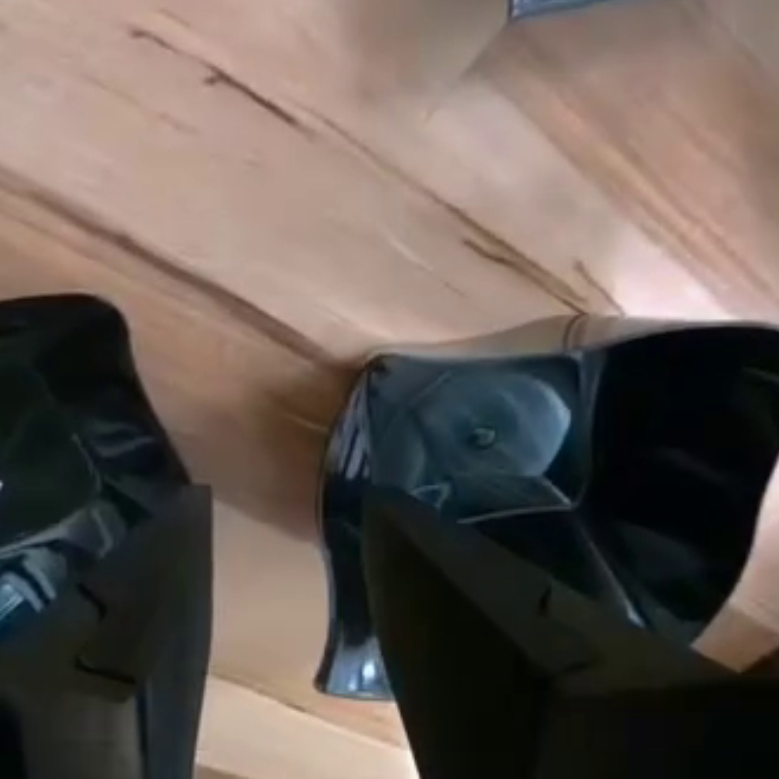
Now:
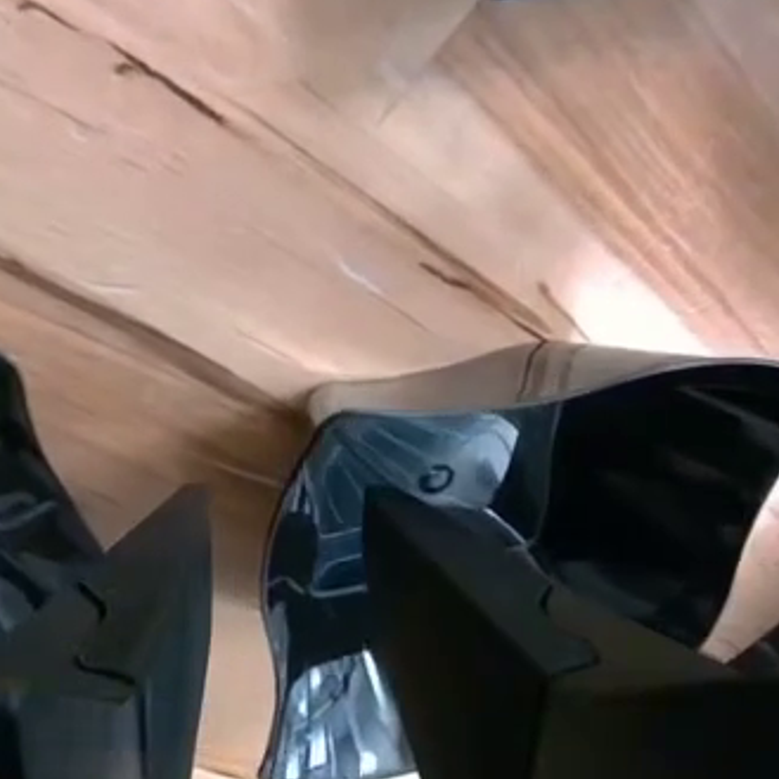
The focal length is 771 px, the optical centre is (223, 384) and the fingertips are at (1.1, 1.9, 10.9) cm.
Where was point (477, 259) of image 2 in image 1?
[517, 238]
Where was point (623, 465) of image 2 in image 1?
[657, 428]
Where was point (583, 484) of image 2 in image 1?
[623, 448]
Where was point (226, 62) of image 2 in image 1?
[295, 74]
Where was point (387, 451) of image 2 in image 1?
[434, 410]
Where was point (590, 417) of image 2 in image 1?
[620, 380]
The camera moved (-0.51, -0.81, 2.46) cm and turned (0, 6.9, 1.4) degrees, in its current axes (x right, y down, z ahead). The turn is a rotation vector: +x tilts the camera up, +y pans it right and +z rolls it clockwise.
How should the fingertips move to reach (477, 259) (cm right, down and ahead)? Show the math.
In image 1: (517, 238)
Lens distortion: small
Corrected for the turn = (517, 238) rotated by (0, -6.9, -1.4) degrees = (411, 238)
Parallax in x = 411 - 477 = -66 px
Pixels from centre = 411 - 223 = 188 px
Depth = (focal length * move right - pixels from centre * move ahead) / parallax = (771 * (-0.51) - 188 * 2.46) / (-66) = (-393.21 - 462.48) / (-66) = -855.69 / (-66) = 13.0 cm
Right of the camera = (x - centre x) * depth / focal length = (477 - 223) * 13.0 / 771 = 4.3 cm
Down from the camera = (y - centre y) * depth / focal length = (259 - 384) * 13.0 / 771 = -2.1 cm
Offset = (right, down, depth) - fingertips = (4.3, -2.1, 13.0) - (1.1, 1.9, 10.9) = (3.2, -4.0, 2.1) cm
Is that point where the fingertips would close? no
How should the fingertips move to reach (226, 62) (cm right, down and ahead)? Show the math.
In image 1: (295, 74)
Lens distortion: small
Corrected for the turn = (295, 74) rotated by (0, -6.9, -1.4) degrees = (194, 75)
Parallax in x = 194 - 226 = -32 px
Pixels from centre = 194 - 223 = -29 px
Depth = (focal length * move right - pixels from centre * move ahead) / parallax = (771 * (-0.51) - (-29) * 2.46) / (-32) = (-393.21 - (-71.34)) / (-32) = -321.87 / (-32) = 10.1 cm
Right of the camera = (x - centre x) * depth / focal length = (226 - 223) * 10.1 / 771 = 0.0 cm
Down from the camera = (y - centre y) * depth / focal length = (62 - 384) * 10.1 / 771 = -4.2 cm
Offset = (right, down, depth) - fingertips = (0.0, -4.2, 10.1) - (1.1, 1.9, 10.9) = (-1.1, -6.1, -0.8) cm
Is that point where the fingertips would close? no
